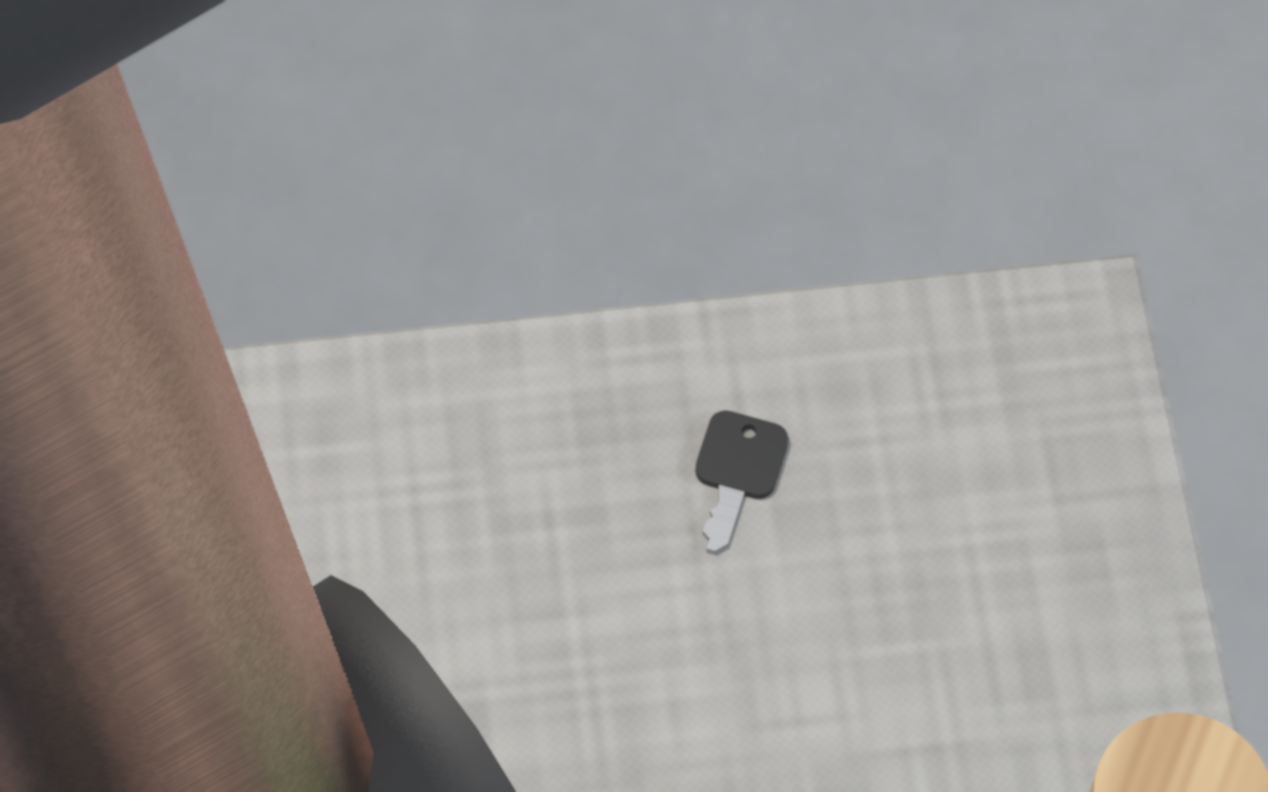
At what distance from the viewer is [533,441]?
0.978 meters

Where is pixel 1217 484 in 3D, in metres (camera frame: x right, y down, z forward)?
(0.306, 0.046, 1.924)

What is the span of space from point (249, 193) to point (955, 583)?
42.74 inches

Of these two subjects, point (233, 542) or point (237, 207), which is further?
point (237, 207)

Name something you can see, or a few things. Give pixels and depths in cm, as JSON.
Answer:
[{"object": "key", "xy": [737, 467], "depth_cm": 97.2}]

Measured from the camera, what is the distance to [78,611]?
0.660 m

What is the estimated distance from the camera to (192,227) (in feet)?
6.510

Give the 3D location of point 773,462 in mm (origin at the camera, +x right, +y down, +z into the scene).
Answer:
(37, 18, 973)

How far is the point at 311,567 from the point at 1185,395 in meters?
1.057

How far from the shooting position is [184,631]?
2.220 feet

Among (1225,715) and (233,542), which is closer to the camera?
(233,542)

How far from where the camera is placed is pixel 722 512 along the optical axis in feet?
3.171

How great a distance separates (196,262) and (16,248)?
4.534 ft

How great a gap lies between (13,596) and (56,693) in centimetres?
2.9

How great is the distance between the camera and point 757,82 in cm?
203.1

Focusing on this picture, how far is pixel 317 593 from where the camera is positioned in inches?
31.56

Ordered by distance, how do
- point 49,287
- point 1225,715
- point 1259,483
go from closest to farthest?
point 49,287
point 1225,715
point 1259,483

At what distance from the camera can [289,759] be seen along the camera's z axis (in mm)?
720
